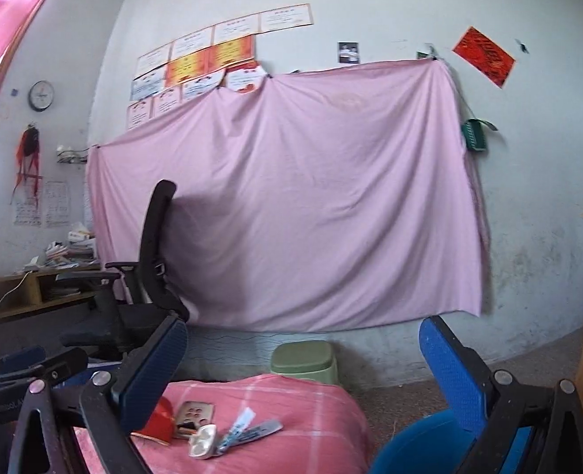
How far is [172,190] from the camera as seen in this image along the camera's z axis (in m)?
0.954

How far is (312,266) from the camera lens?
40.97 inches

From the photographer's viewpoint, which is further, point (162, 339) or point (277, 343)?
point (277, 343)

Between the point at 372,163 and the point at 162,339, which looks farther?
the point at 372,163

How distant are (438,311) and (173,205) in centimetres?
124.6

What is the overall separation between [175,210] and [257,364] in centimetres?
79.4

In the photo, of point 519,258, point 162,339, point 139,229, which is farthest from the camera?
point 139,229

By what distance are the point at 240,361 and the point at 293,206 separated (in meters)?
0.745

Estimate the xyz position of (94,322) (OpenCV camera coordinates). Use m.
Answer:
(-0.727, 0.307, 0.763)

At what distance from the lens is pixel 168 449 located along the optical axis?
0.219m

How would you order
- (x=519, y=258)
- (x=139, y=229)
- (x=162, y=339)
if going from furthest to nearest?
(x=139, y=229)
(x=519, y=258)
(x=162, y=339)

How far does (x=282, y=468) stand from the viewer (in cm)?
19.0

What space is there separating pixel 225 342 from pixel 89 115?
174.7cm

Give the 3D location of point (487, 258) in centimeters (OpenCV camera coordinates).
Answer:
(83.7, 8.7, 94.0)

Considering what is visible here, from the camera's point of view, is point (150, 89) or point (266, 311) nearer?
point (266, 311)

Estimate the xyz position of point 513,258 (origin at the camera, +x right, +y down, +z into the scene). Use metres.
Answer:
(0.996, 0.090, 0.915)

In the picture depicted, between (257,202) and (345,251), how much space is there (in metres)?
0.405

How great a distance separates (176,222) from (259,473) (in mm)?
1130

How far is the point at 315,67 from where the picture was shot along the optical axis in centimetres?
107.5

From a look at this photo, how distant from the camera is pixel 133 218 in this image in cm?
119.1

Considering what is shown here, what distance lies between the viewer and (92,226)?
1259mm

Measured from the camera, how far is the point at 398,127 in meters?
0.981

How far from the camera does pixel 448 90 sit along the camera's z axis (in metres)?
0.888
